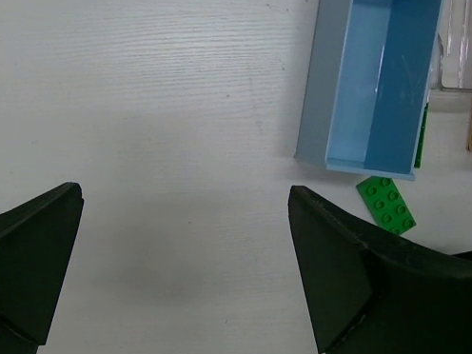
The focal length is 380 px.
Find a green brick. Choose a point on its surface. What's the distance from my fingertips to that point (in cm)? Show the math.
Where the fingertips would meet: pixel (182, 193), depth ≈ 14.9 cm
Green brick: pixel (380, 194), depth ≈ 35.9 cm
Ahead = object depth − fingertip depth = 35.9 − 14.9 = 21.0 cm
Right of the fingertips ≈ 18.3 cm
Down from the fingertips ≈ 2.5 cm
Total distance = √(ahead² + right² + down²) = √(21.0² + 18.3² + 2.5²) = 28.0 cm
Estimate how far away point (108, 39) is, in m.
0.338
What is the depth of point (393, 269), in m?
0.070
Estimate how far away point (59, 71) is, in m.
0.337
